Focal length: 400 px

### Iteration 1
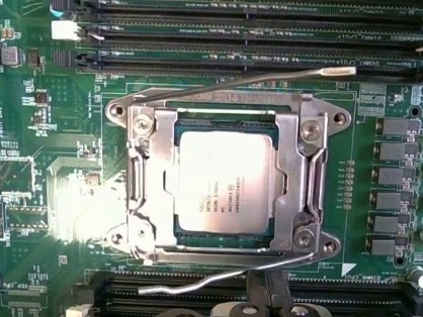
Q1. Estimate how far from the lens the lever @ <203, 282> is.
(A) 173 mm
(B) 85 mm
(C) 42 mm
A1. A

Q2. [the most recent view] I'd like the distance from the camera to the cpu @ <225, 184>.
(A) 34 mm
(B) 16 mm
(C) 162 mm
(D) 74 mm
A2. C


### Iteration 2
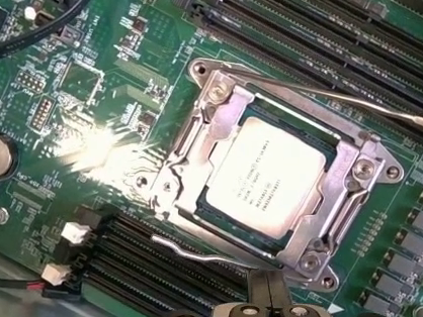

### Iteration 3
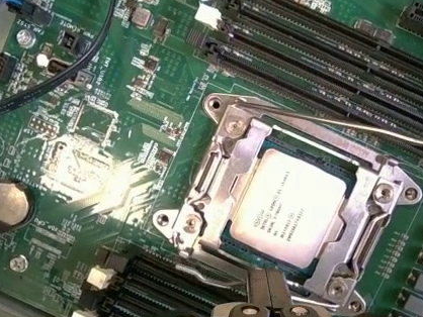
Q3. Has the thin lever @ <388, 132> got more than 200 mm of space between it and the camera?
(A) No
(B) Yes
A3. A


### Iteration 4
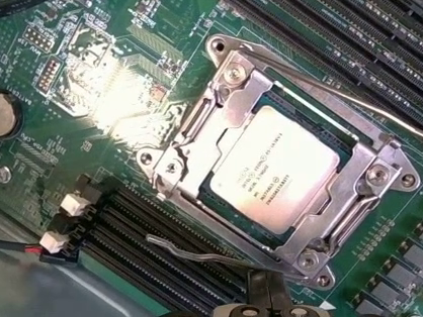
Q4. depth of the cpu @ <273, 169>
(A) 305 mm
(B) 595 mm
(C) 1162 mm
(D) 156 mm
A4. D


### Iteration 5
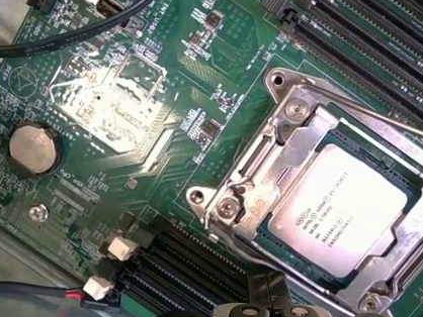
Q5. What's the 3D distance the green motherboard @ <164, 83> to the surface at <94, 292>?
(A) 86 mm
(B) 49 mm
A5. A


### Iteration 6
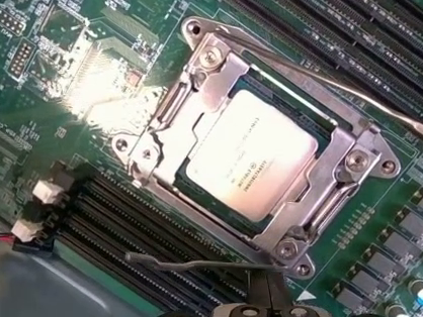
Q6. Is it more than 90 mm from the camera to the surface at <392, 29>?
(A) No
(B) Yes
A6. B

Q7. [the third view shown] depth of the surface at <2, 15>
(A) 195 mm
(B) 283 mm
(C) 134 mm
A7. A

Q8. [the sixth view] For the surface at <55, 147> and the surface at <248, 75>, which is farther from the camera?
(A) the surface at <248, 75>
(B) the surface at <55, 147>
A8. B

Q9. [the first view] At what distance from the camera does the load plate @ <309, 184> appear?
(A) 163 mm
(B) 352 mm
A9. A

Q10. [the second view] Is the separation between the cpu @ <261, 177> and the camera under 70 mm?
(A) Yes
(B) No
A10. B

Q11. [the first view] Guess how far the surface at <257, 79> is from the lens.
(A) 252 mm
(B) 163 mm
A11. B

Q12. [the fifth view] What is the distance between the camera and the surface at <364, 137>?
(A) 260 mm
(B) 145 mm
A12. B

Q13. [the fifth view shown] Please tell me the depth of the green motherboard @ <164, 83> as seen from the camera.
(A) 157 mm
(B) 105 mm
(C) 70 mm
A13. A

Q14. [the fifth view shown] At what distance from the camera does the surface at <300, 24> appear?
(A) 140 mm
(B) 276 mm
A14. A

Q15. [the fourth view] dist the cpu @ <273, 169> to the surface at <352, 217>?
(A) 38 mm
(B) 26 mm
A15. A

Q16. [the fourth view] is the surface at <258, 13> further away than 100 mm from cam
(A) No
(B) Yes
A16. B

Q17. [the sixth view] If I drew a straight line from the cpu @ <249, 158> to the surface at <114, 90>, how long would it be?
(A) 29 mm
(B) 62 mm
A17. B

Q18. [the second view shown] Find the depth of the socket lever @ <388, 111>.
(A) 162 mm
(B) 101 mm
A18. A

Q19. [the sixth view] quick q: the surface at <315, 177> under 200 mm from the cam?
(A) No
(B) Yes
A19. B

